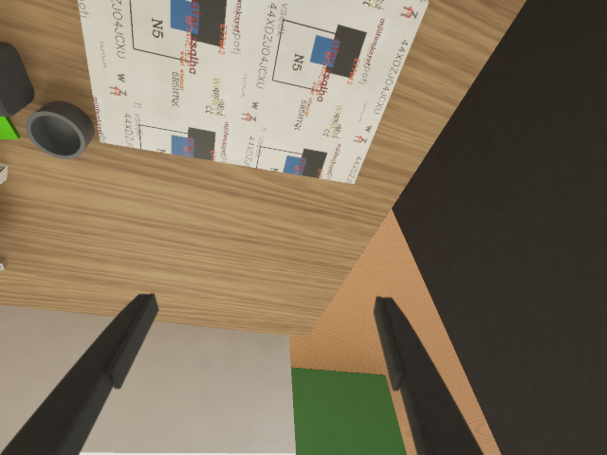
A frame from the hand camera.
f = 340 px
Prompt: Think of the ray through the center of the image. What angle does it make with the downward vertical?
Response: 42°

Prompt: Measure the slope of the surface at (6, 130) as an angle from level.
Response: 1°

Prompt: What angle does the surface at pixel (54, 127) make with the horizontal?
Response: 0°

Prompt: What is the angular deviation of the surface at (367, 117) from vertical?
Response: 90°

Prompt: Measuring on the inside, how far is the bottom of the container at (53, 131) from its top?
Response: 0.7 inches

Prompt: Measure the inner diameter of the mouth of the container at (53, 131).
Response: 1.4 inches

